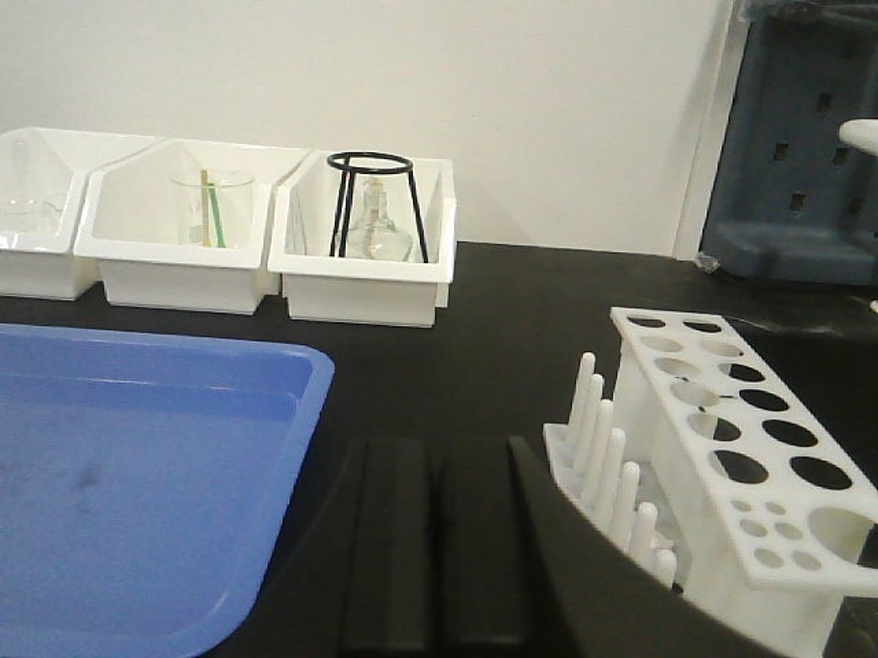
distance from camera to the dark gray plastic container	802 mm
